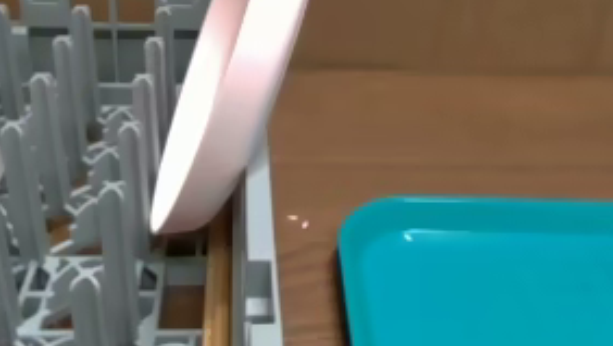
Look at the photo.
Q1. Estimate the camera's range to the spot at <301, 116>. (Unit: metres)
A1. Around 0.543 m.

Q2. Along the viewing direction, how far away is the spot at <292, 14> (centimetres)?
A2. It's about 24.4 cm away.

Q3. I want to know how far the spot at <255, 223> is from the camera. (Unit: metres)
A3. About 0.245 m.

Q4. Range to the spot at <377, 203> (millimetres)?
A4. Its depth is about 409 mm.

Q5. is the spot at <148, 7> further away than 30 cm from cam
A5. Yes

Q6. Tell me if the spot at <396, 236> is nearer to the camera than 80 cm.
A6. Yes

